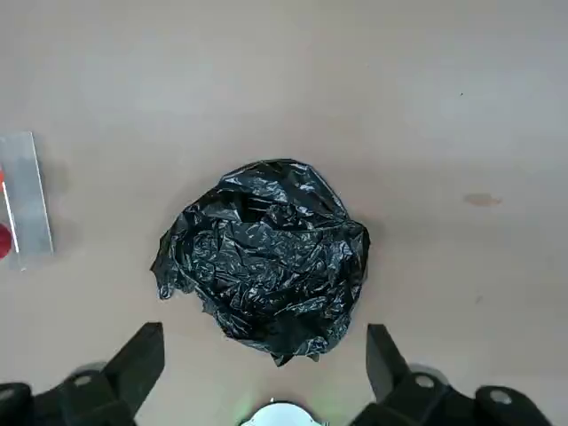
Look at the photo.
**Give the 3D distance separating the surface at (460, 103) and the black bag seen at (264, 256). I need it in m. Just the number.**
0.439

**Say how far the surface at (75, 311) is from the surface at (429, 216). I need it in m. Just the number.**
0.717

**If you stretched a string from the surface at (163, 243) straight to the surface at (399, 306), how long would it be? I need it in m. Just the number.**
0.469

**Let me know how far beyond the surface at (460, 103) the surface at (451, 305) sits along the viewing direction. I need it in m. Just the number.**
0.093

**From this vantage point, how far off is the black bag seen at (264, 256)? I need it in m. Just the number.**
0.644

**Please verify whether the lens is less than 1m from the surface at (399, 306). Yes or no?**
Yes

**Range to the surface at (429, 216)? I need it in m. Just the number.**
0.638

